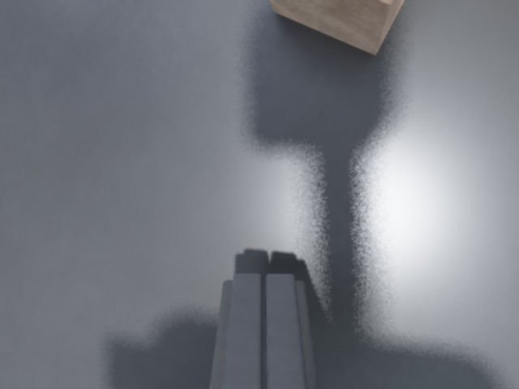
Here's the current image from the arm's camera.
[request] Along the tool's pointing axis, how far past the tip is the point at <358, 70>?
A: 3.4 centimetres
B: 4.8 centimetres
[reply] A: 3.4 centimetres
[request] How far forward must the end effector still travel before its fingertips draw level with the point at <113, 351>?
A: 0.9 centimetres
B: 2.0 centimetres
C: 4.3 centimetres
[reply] A: 0.9 centimetres
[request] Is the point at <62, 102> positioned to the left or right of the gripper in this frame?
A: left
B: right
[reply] A: left
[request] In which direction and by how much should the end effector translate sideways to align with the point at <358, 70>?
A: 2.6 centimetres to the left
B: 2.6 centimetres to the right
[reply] B: 2.6 centimetres to the right
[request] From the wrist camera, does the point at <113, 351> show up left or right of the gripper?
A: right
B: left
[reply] B: left
